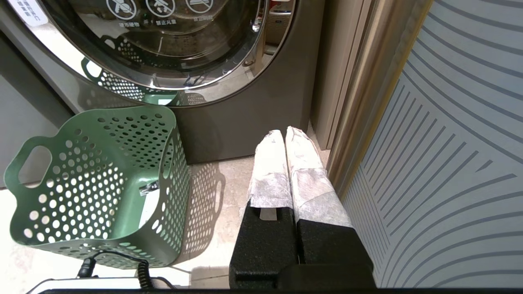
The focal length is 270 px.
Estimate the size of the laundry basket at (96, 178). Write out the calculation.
True size ≈ 36.8 cm
Endpoints: (88, 256), (105, 109)
Apparent size = sqrt((105 - 88)^2 + (256 - 109)^2) = 148 px
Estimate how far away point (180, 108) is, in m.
0.710
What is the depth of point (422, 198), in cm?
27.1
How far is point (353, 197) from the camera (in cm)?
46.8
